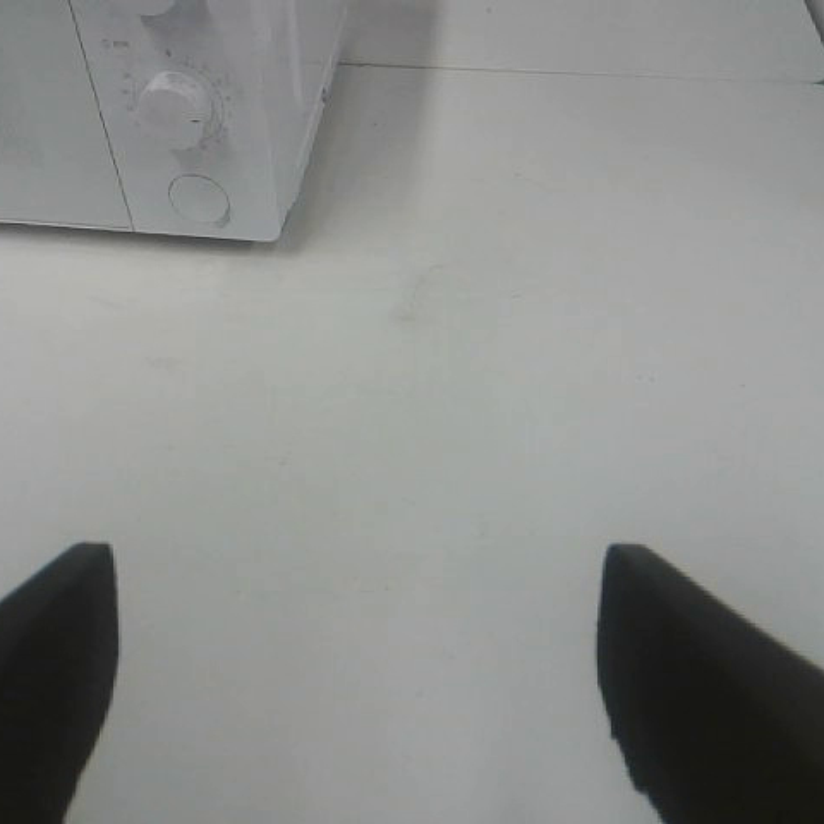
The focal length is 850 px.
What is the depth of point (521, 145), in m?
0.616
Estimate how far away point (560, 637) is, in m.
0.372
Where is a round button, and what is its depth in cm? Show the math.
Pixel: (201, 201)
Edges: (168, 190), (229, 207)
Size in pixels = √((229 - 168)² + (207 - 190)²) = 63 px
Real size ≈ 3.7 cm
Depth = focal length · real size / size in pixels = 850 · 3.7 / 63 = 49.9 cm
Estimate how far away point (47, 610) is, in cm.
9.4
